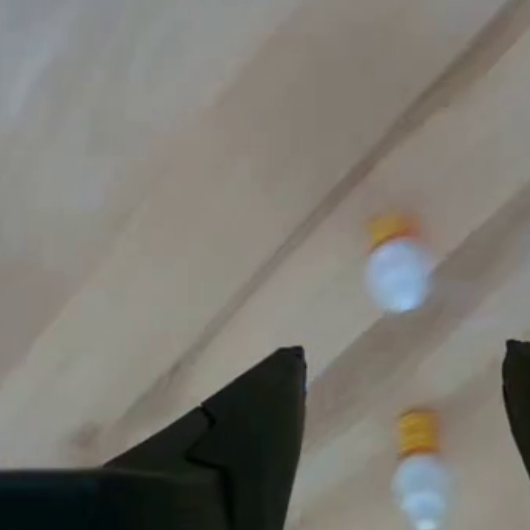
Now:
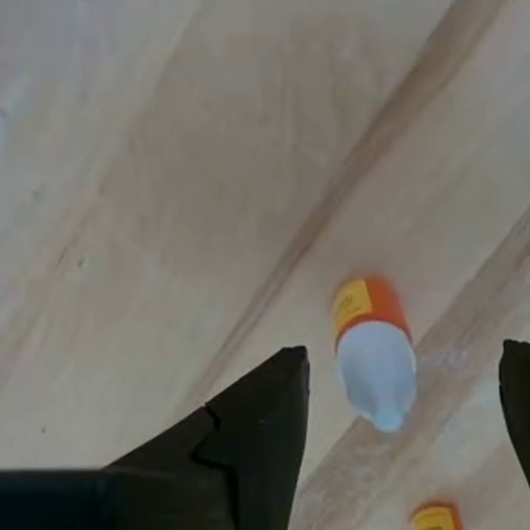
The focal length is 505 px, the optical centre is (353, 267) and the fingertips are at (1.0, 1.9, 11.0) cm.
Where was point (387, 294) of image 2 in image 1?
[415, 226]
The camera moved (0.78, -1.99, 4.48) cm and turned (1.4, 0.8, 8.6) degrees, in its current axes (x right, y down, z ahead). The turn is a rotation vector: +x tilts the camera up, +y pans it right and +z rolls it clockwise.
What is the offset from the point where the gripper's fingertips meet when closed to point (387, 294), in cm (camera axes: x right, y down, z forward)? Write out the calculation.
In image 1: (415, 226)
Lens distortion: small
Without the rotation = (415, 226) rotated by (-1.4, -0.8, -8.6) degrees = (402, 230)
Shift in y = 230 - 294 = -64 px
Pixels from centre = 230 - 267 = -37 px
Depth = (focal length * move down - pixels from centre * move ahead) / shift = (505 * (-1.99) - (-37) * 4.48) / (-64) = (-1004.95 - (-165.76)) / (-64) = -839.19 / (-64) = 13.1 cm
Right of the camera = (x - centre x) * depth / focal length = (387 - 353) * 13.1 / 505 = 0.9 cm
Down from the camera = (y - centre y) * depth / focal length = (294 - 267) * 13.1 / 505 = 0.7 cm
Offset = (right, down, depth) - fingertips = (0.9, 0.7, 13.1) - (1.0, 1.9, 11.0) = (-0.1, -1.2, 2.1) cm
Between the fingers? no
